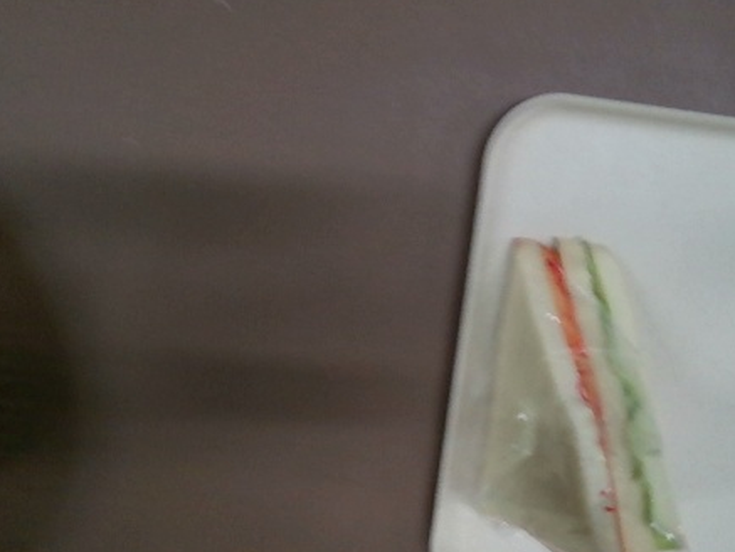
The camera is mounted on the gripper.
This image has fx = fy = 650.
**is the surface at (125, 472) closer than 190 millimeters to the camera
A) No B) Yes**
A)

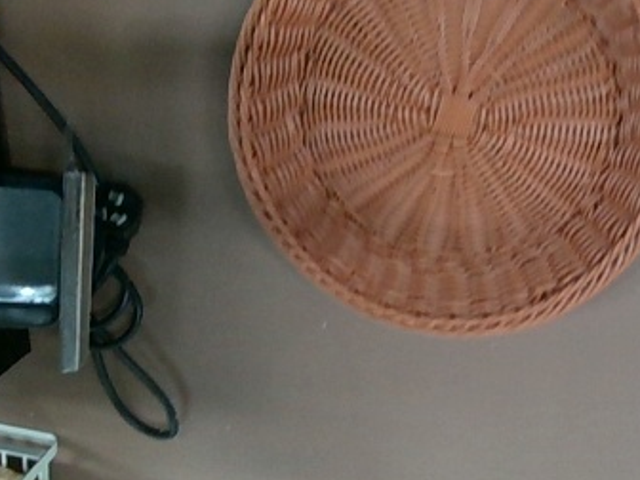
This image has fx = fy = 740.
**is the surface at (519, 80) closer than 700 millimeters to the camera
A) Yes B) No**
A)

